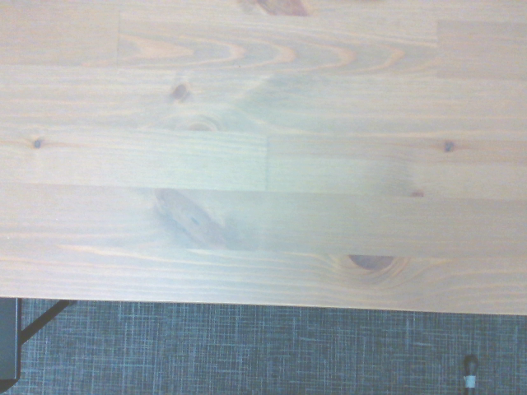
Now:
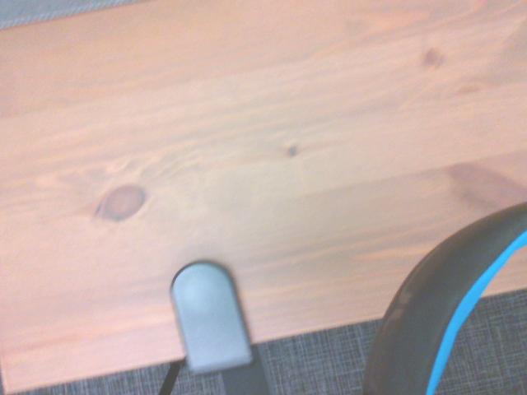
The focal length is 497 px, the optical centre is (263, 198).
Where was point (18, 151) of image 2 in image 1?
out of view
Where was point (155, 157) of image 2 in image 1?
out of view
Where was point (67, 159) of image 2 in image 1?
out of view
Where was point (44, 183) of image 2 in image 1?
out of view
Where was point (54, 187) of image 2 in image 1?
out of view
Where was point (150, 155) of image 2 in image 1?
out of view
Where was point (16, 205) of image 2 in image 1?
out of view
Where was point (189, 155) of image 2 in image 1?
out of view
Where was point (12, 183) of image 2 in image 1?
out of view
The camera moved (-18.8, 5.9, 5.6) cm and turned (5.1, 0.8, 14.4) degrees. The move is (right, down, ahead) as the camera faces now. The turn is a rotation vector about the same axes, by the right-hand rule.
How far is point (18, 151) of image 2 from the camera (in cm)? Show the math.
Match in image 1: out of view, so can't triangulate
Depth by eye ≈ 32.5 cm
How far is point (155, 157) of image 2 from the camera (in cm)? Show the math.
Match in image 1: out of view, so can't triangulate
Depth by eye ≈ 32.4 cm
